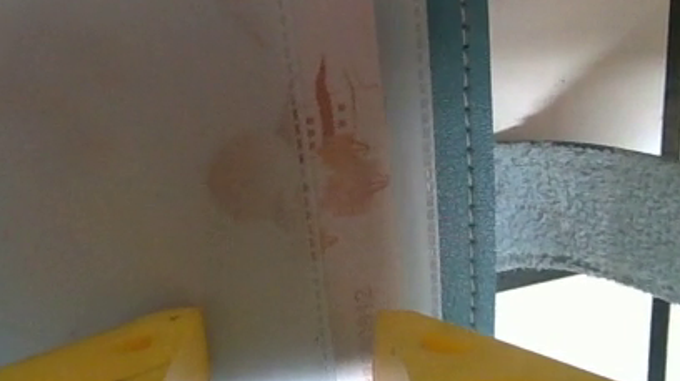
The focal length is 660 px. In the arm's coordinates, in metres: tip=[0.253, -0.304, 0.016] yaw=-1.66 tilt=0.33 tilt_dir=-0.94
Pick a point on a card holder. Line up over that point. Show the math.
Card holder: pixel (467, 80)
Going straight down, the gripper lands at: (284, 335)
Offset right in the picture ~ 0.027 m
Offset up in the picture ~ 0.036 m
Picture right, in the arm's axes = (cos(yaw), sin(yaw)) = (cos(-1.66), sin(-1.66)) = (-0.089, -0.996)
Picture up, in the arm's axes = (-sin(yaw), cos(yaw)) = (0.996, -0.089)
Move = offset right * picture right + offset up * picture up = 0.027 * (-0.089, -0.996) + 0.036 * (0.996, -0.089) = (0.033, -0.030) m
Target = tip + move = (0.253, -0.304) + (0.033, -0.030) = (0.286, -0.334) m
Distance to move = sqrt(0.033**2 + (-0.030)**2) = 0.045 m
Lined up to begin with (within 0.02 m)? 0.045 >= 0.02, so no
